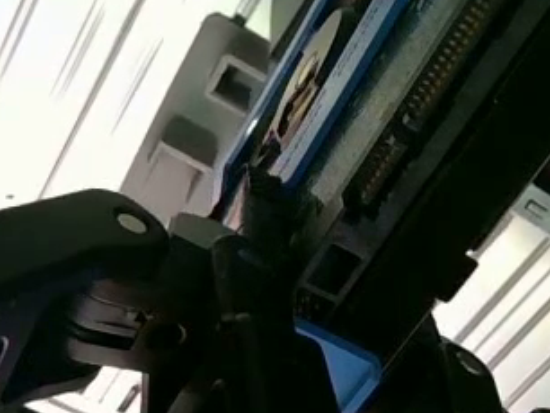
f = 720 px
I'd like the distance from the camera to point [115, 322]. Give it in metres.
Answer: I'd say 0.113 m.
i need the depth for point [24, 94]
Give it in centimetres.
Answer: The depth is 49.2 cm.
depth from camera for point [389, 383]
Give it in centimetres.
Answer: Somewhere near 13.4 cm.
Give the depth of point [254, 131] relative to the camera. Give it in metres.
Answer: The depth is 0.224 m.
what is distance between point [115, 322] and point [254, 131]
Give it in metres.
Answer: 0.120 m
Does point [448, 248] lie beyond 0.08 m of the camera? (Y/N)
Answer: Y
